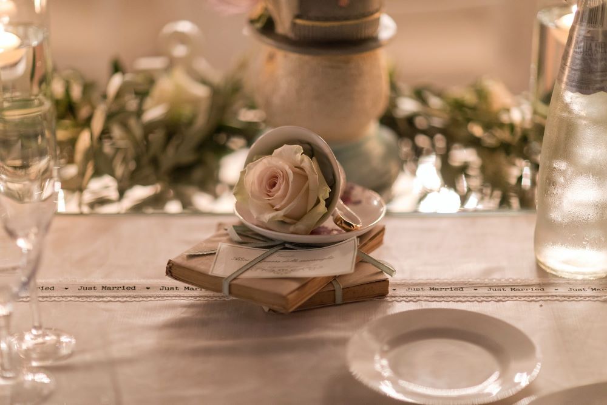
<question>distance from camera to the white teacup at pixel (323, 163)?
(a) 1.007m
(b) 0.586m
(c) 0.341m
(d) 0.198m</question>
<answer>a</answer>
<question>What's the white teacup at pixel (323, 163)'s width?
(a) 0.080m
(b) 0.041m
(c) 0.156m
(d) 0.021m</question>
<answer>a</answer>
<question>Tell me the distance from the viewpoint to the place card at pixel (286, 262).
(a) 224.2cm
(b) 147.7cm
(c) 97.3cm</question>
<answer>c</answer>
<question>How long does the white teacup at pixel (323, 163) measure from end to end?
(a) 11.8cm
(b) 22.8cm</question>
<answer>a</answer>
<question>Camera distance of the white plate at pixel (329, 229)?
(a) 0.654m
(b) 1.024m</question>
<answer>b</answer>
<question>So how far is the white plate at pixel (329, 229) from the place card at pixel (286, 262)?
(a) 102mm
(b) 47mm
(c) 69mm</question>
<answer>c</answer>
